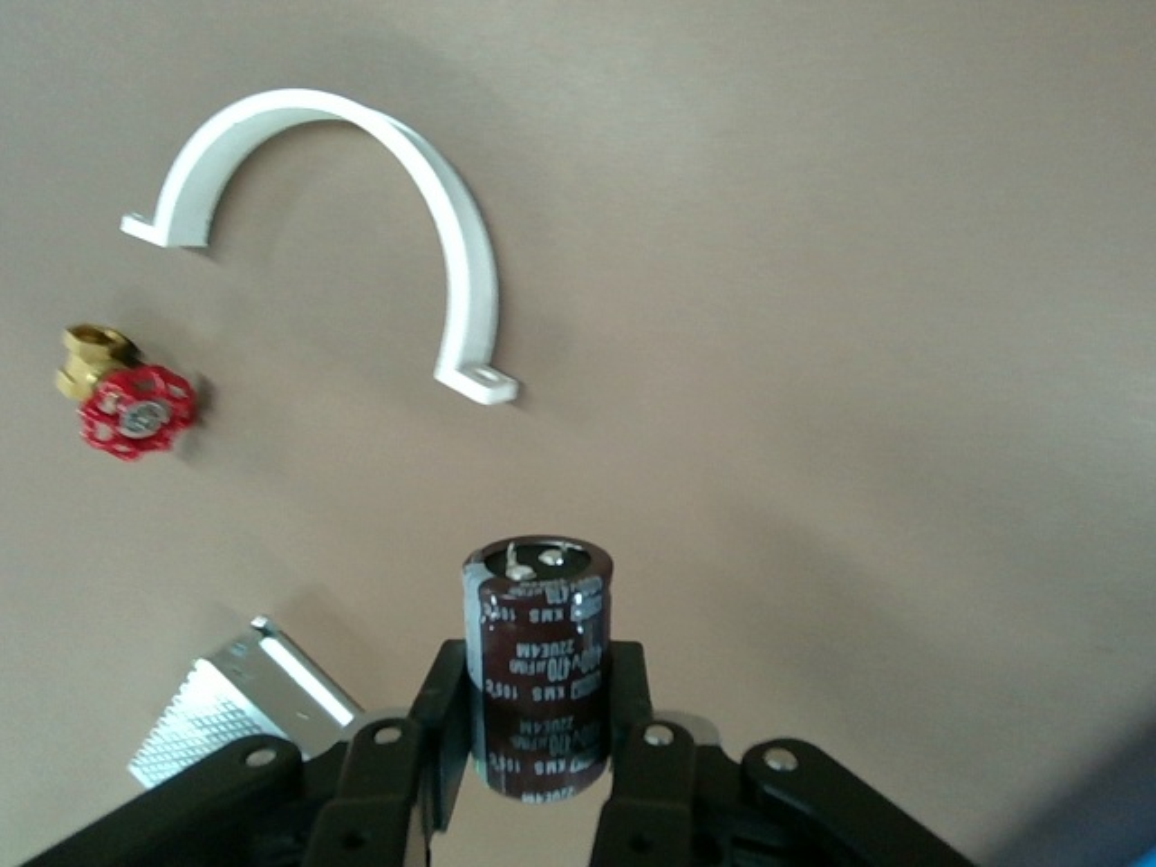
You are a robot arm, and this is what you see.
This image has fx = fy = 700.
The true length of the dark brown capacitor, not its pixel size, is 0.052 m.
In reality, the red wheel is 0.045 m wide.
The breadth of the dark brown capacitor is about 0.028 m.
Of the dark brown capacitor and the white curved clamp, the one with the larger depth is the white curved clamp.
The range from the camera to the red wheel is 0.335 m.
